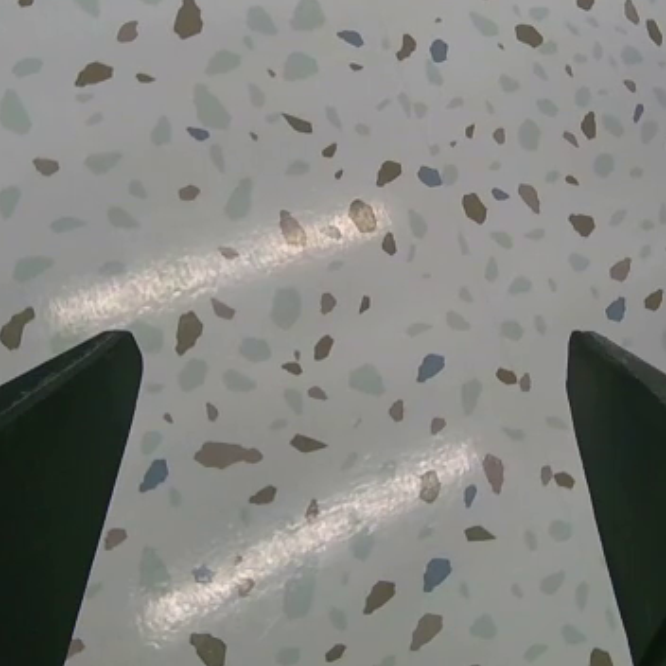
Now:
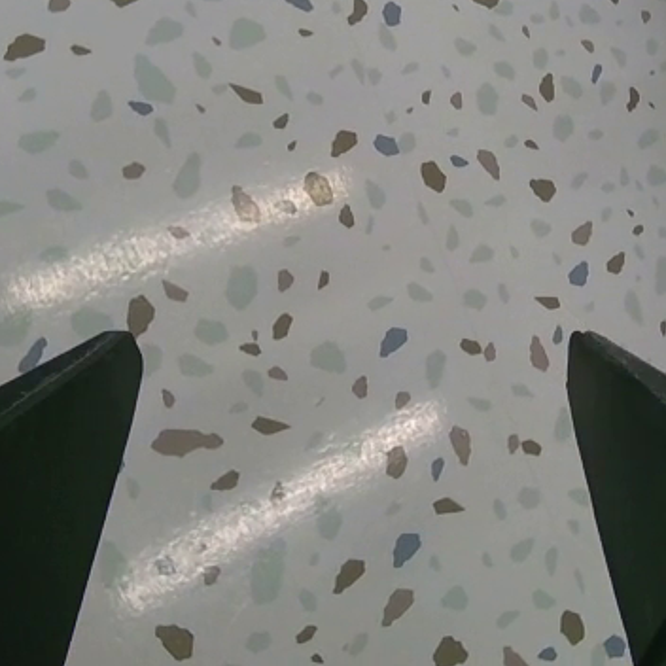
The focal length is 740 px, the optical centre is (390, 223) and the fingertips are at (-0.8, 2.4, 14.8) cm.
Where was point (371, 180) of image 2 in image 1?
[414, 210]
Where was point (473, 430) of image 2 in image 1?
[507, 459]
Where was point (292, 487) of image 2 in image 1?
[327, 504]
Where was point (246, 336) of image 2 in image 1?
[288, 356]
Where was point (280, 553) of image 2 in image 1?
[313, 570]
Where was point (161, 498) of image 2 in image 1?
[201, 508]
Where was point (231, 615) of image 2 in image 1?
[263, 629]
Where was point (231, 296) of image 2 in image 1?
[276, 316]
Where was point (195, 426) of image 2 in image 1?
[237, 440]
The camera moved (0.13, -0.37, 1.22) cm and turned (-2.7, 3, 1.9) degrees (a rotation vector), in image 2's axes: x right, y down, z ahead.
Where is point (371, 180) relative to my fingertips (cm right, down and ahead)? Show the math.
Same point in image 1: (414, 210)
Lens distortion: small
With the camera's turn undone = (414, 210) rotated by (2.7, -3, -1.9) degrees = (374, 175)
Shift in y = 175 − 180 = -5 px, too small to triangulate
Depth ≈ 40.1 cm
Right of the camera = (x − centre x) × depth ÷ focal length = (371 − 390) × 40.1 ÷ 740 = -1.0 cm
Down from the camera = (y − centre y) × depth ÷ focal length = (180 − 223) × 40.1 ÷ 740 = -2.3 cm
From the fingertips = (right, down, depth) − fingertips = (-1.0, -2.3, 40.1) − (-0.8, 2.4, 14.8) = (-0.2, -4.7, 25.3) cm
Would the fingertips close on that exact spot? no
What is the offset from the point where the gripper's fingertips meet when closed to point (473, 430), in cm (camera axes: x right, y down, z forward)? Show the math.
Same point in image 1: (507, 459)
Lens distortion: small, but there's too little parallax to triangulate reliably
Depth ≈ 39.8 cm
Right of the camera = (x − centre x) × depth ÷ focal length = (473 − 390) × 39.8 ÷ 740 = 4.5 cm
Down from the camera = (y − centre y) × depth ÷ focal length = (430 − 223) × 39.8 ÷ 740 = 11.1 cm
From the fingertips = (right, down, depth) − fingertips = (4.5, 11.1, 39.8) − (-0.8, 2.4, 14.8) = (5.3, 8.7, 25.0) cm
Would the fingertips close on that exact spot? no
